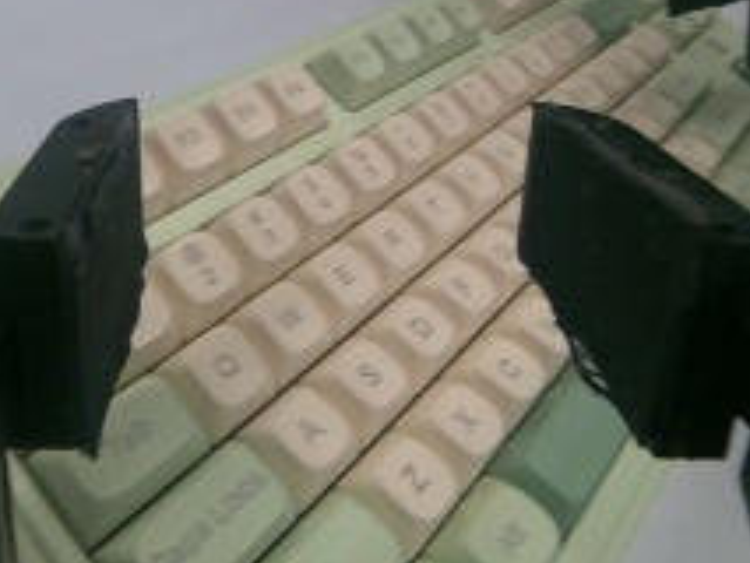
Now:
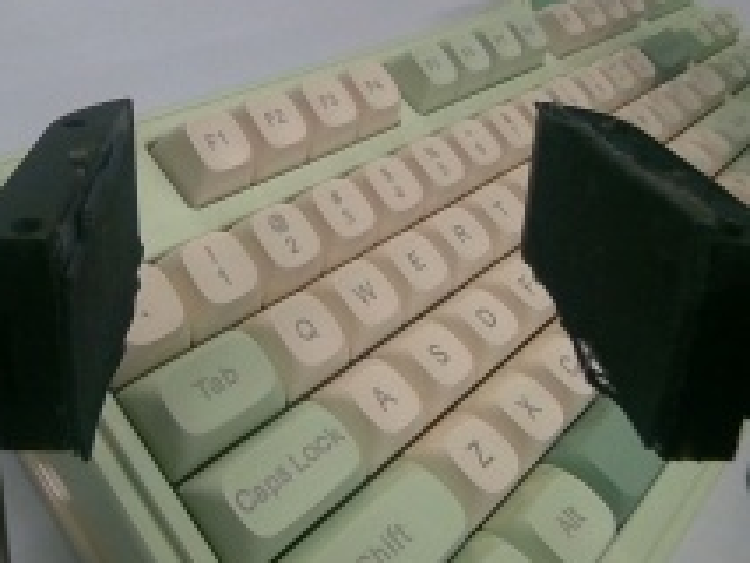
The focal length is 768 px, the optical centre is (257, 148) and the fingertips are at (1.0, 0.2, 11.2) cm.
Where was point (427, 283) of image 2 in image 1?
[357, 297]
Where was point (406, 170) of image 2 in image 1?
[331, 178]
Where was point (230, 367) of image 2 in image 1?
[143, 419]
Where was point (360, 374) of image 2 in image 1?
[287, 406]
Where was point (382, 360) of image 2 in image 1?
[309, 388]
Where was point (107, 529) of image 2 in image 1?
out of view
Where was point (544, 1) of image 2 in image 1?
out of view
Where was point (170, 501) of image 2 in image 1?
out of view
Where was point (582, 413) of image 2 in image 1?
[523, 419]
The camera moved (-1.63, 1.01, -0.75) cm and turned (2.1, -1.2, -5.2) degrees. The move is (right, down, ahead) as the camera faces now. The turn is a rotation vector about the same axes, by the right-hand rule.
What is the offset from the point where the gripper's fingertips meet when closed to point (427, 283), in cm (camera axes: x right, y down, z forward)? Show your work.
Match in image 1: (357, 297)
Lens distortion: small
With the camera's turn undone = (357, 297) rotated by (-2.1, 1.2, 5.2) degrees = (359, 336)
Disparity in x = 359 - 427 = -68 px
Pixels from centre = 359 - 257 = 102 px
Depth = (focal length * move right - pixels from centre * move ahead) / disparity = (768 * (-1.63) - 102 * (-0.75)) / (-68) = (-1251.84 - (-76.5)) / (-68) = -1175.34 / (-68) = 17.3 cm
Right of the camera = (x - centre x) * depth / focal length = (427 - 257) * 17.3 / 768 = 3.8 cm
Down from the camera = (y - centre y) * depth / focal length = (283 - 148) * 17.3 / 768 = 3.0 cm
From the fingertips = (right, down, depth) - fingertips = (3.8, 3.0, 17.3) - (1.0, 0.2, 11.2) = (2.8, 2.8, 6.1) cm
Between the fingers? no
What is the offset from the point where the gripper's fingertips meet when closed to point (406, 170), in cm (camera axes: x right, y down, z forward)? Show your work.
Match in image 1: (331, 178)
Lens distortion: small
With the camera's turn undone = (331, 178) rotated by (-2.1, 1.2, 5.2) degrees = (343, 214)
Disparity in x = 343 - 406 = -63 px
Pixels from centre = 343 - 257 = 86 px
Depth = (focal length * move right - pixels from centre * move ahead) / disparity = (768 * (-1.63) - 86 * (-0.75)) / (-63) = (-1251.84 - (-64.5)) / (-63) = -1187.34 / (-63) = 18.8 cm
Right of the camera = (x - centre x) * depth / focal length = (406 - 257) * 18.8 / 768 = 3.6 cm
Down from the camera = (y - centre y) * depth / focal length = (170 - 148) * 18.8 / 768 = 0.5 cm
From the fingertips = (right, down, depth) - fingertips = (3.6, 0.5, 18.8) - (1.0, 0.2, 11.2) = (2.6, 0.3, 7.6) cm
Between the fingers? no
